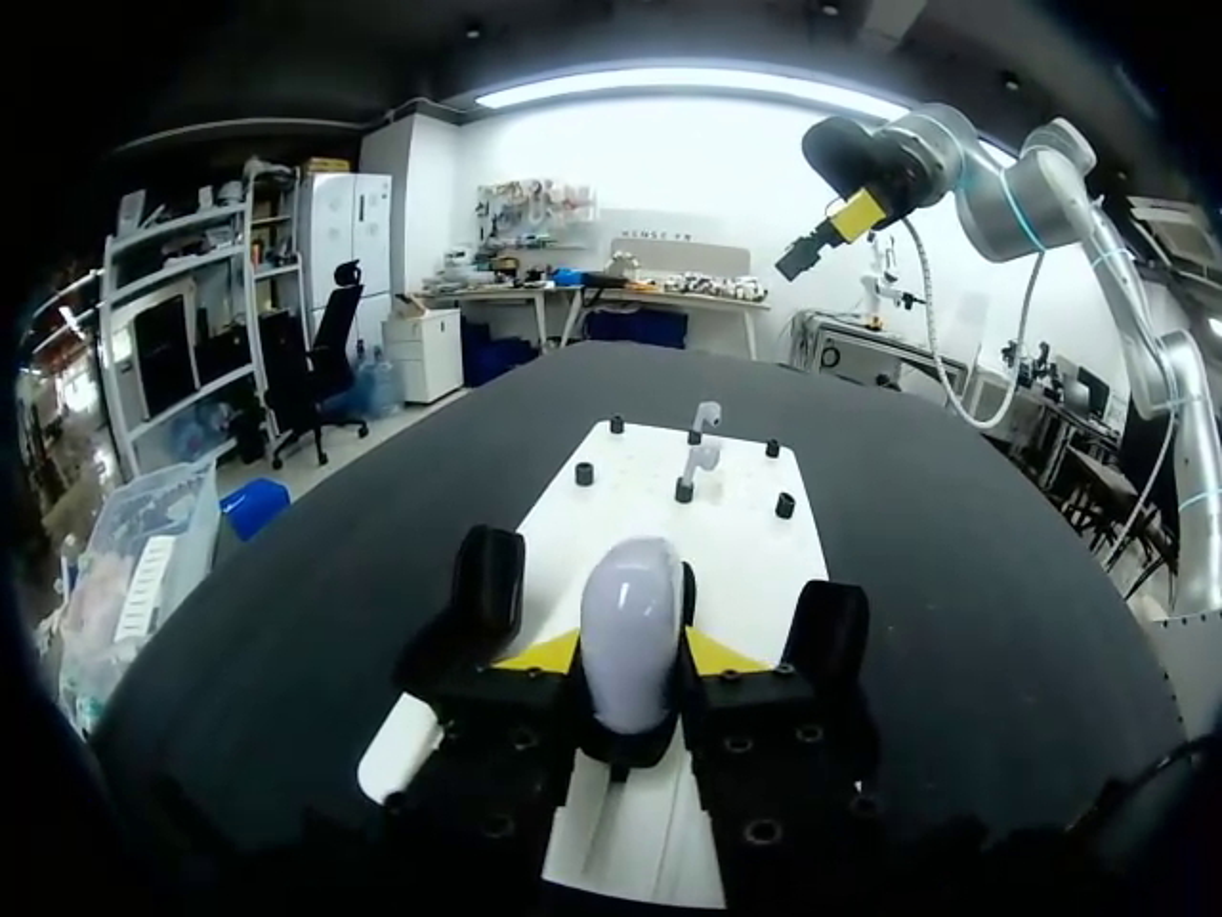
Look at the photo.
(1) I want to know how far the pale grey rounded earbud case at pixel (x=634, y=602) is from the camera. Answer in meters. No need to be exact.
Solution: 0.09 meters
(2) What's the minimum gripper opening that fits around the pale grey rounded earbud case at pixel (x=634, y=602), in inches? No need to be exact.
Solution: 1 inch
